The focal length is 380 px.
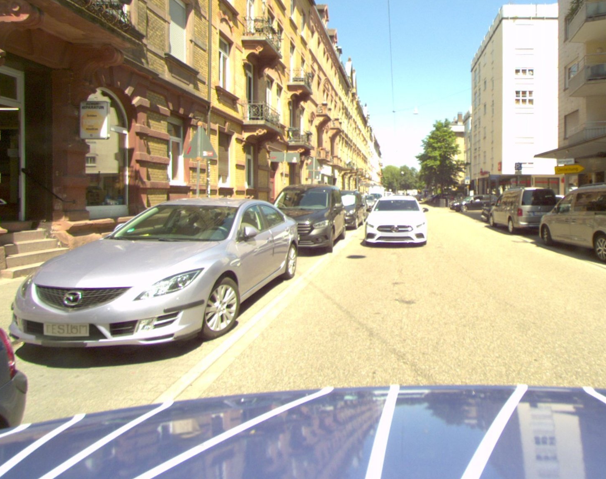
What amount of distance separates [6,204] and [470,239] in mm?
11857

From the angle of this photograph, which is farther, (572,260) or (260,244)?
(572,260)

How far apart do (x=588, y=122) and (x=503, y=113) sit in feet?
56.6

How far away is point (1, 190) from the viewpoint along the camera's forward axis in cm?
867

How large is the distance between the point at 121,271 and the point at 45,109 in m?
5.72

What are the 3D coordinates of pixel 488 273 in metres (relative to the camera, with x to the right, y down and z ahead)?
(3.75, 0.73, 7.10)

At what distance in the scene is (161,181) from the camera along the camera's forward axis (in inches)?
484

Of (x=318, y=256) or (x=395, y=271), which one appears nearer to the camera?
(x=395, y=271)

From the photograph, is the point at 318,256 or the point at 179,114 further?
the point at 179,114

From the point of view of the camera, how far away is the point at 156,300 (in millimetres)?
3668

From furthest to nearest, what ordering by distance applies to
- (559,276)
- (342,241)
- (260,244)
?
(342,241) → (559,276) → (260,244)

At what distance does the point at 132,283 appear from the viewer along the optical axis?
3877 mm

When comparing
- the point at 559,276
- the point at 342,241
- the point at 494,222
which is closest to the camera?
the point at 559,276

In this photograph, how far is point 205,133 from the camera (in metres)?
13.7

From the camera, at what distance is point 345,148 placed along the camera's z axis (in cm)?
4516

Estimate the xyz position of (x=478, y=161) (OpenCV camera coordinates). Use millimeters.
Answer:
(21410, -9377, 41858)

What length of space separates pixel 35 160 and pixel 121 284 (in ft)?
19.2

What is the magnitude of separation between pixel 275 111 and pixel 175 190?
1022cm

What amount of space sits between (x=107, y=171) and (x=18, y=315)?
7.57 metres

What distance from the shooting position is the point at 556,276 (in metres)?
6.61

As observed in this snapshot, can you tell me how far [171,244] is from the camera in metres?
6.12

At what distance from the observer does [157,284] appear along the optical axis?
3.88 metres

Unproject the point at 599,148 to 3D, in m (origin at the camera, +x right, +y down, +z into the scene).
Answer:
(12.67, -3.76, 13.37)
